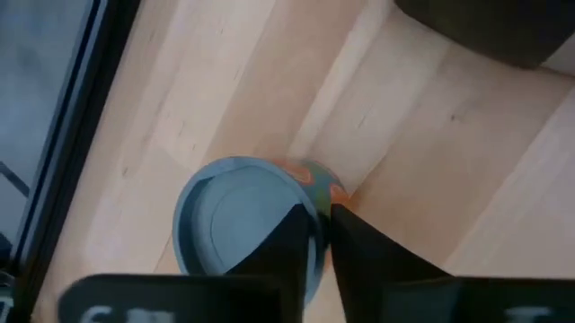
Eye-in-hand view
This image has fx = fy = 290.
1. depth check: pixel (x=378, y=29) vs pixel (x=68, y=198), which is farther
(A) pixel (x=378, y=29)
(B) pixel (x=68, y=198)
(B) pixel (x=68, y=198)
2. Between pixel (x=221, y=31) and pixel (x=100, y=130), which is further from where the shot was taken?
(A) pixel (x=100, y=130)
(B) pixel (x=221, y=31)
(A) pixel (x=100, y=130)
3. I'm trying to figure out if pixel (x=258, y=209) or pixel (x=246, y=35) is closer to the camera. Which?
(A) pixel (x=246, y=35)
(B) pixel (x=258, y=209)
(B) pixel (x=258, y=209)
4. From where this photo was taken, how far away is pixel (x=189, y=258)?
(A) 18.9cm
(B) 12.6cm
(B) 12.6cm
